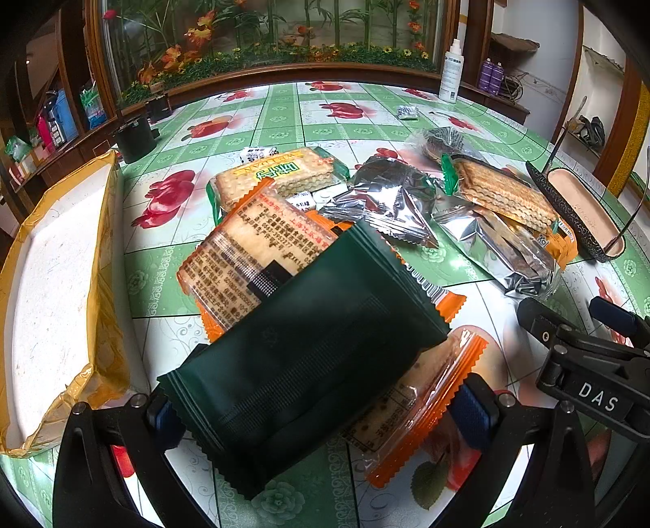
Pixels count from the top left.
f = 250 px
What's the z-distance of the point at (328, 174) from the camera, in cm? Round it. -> Around 18 cm.
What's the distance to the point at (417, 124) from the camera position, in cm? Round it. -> Depth: 30 cm.
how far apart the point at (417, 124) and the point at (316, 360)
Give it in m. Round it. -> Straight line: 0.37 m.
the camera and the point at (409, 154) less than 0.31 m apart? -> Yes.
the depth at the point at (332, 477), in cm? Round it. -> Somewhere near 8 cm.
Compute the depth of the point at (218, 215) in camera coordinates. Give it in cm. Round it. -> Roughly 16 cm.
